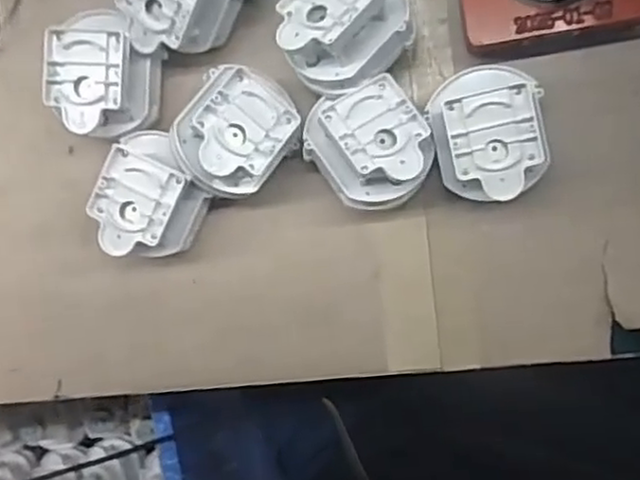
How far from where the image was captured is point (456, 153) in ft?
1.175

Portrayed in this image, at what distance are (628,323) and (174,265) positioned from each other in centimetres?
26.6

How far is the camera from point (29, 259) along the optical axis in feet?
1.460

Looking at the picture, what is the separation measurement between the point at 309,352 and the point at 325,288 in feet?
0.139

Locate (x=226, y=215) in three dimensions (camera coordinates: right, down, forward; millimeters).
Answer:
(-56, -15, 428)

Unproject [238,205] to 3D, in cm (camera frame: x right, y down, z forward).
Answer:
(-4.9, -2.1, 42.6)

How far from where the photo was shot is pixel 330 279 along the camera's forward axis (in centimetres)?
42.6

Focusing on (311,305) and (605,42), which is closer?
(605,42)

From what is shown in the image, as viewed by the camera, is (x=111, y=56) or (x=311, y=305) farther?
(x=311, y=305)

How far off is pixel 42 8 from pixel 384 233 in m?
0.254

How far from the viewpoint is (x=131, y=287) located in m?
0.435

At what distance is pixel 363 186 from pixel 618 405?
175 mm

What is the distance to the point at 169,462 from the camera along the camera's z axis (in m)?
0.629

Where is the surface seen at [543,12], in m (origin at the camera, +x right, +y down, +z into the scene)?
(0.117, -0.118, 0.365)

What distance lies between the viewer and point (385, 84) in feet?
1.215

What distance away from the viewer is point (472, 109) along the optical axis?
35.5 cm

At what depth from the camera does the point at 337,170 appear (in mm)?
375

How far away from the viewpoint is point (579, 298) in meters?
0.395

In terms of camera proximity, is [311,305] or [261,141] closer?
[261,141]

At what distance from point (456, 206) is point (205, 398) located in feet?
1.048

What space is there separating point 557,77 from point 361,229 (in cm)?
13.8
